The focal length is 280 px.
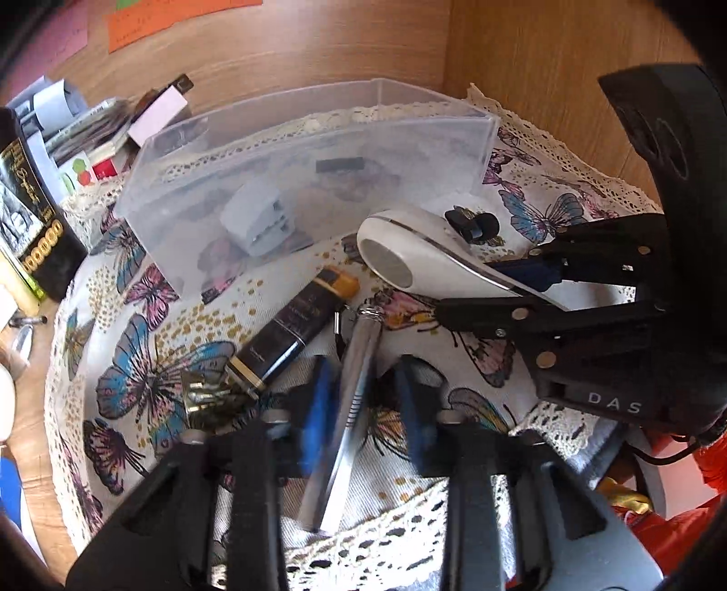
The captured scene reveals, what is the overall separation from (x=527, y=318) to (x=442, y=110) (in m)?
0.204

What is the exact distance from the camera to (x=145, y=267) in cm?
15.9

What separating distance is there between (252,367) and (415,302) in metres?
0.090

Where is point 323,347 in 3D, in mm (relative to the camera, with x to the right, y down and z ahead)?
(-19, 25, 131)

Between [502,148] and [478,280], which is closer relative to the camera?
[478,280]

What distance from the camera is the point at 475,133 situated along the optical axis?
0.558ft

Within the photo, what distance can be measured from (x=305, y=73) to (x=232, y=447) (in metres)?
0.429

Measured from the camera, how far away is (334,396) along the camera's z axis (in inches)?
4.06

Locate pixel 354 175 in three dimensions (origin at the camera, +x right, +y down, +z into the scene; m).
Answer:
(-0.005, -0.068, 0.152)

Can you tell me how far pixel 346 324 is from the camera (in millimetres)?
139

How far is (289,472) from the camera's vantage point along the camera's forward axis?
0.214 ft

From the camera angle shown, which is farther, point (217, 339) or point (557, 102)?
point (557, 102)

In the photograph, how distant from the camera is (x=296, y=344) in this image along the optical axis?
0.123 m

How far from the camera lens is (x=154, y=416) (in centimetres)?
10.1

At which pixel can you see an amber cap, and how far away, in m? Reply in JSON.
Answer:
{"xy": [341, 283], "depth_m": 0.144}

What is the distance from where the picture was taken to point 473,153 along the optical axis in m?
0.187

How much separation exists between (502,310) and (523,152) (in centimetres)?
32.2

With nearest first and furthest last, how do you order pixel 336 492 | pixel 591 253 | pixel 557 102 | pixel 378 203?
1. pixel 336 492
2. pixel 591 253
3. pixel 378 203
4. pixel 557 102
